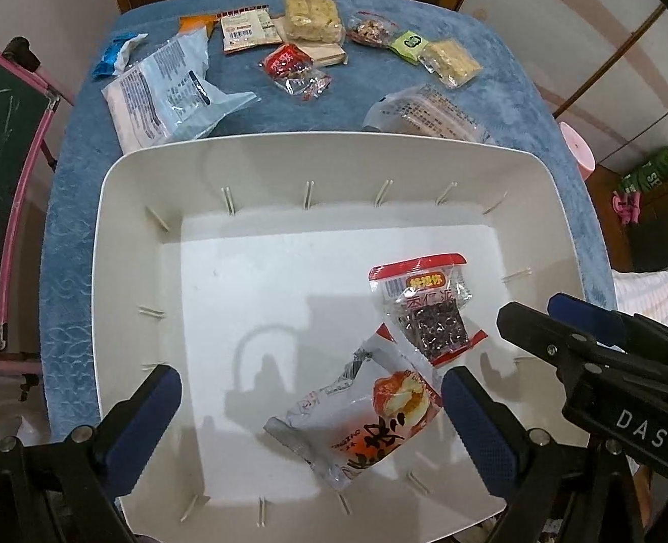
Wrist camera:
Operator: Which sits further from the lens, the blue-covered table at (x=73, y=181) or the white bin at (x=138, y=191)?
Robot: the blue-covered table
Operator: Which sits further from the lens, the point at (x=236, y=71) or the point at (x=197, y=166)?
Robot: the point at (x=236, y=71)
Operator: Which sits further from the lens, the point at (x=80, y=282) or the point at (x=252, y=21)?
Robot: the point at (x=252, y=21)
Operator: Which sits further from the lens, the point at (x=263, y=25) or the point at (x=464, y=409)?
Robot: the point at (x=263, y=25)
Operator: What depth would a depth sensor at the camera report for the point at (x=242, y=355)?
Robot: 211 millimeters
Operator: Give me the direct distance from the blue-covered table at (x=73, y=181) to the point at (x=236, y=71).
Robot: 198 millimeters
